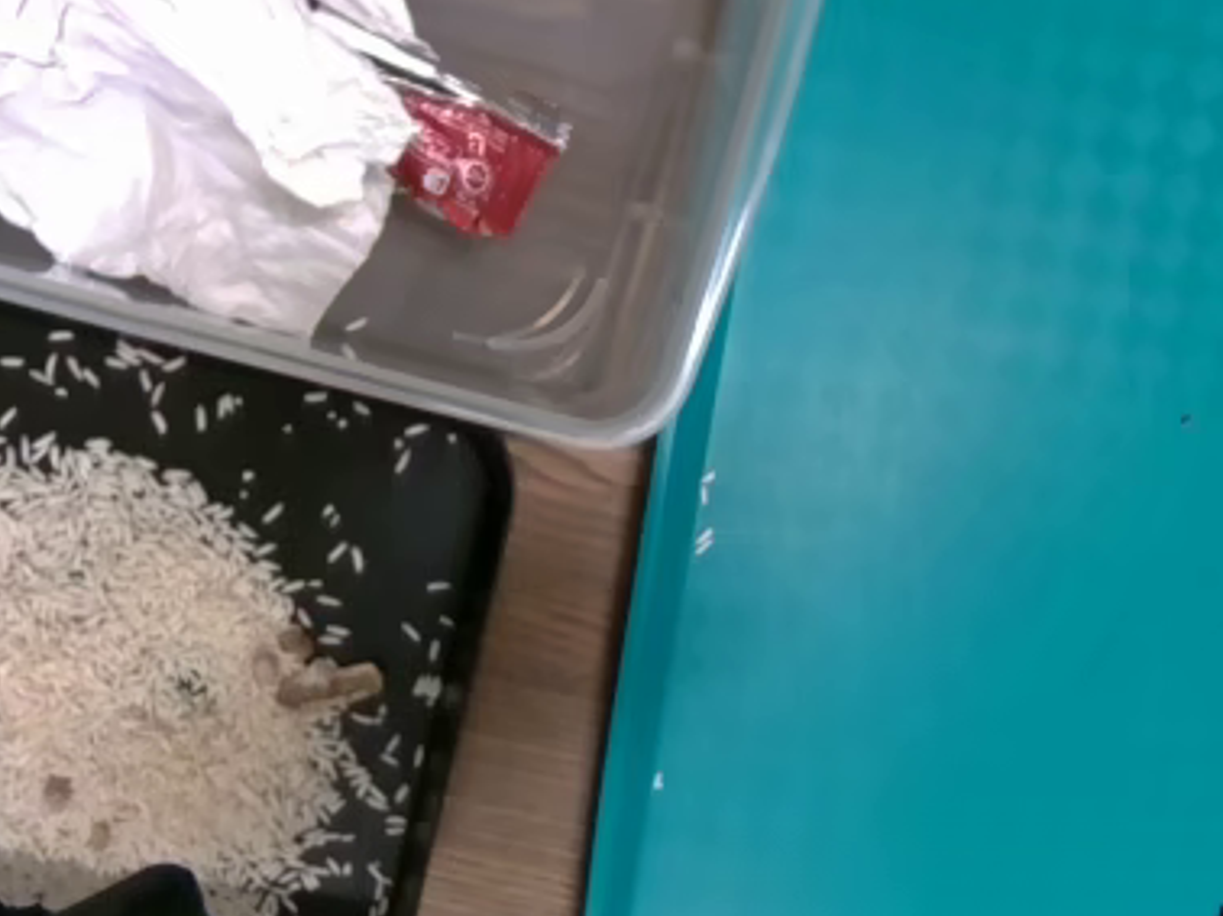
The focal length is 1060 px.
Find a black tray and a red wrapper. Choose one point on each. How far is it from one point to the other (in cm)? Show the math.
Black tray: pixel (441, 519), depth ≈ 31.1 cm
Red wrapper: pixel (473, 169), depth ≈ 26.4 cm
Offset in the image plane ≈ 8.9 cm
Depth offset = 31.1 − 26.4 = 4.7 cm
Total distance = √(offset in the image plane² + depth offset²) = √(8.9² + 4.7²) = 10.1 cm
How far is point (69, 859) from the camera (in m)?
0.306
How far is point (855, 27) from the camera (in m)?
0.309
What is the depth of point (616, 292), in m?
0.307
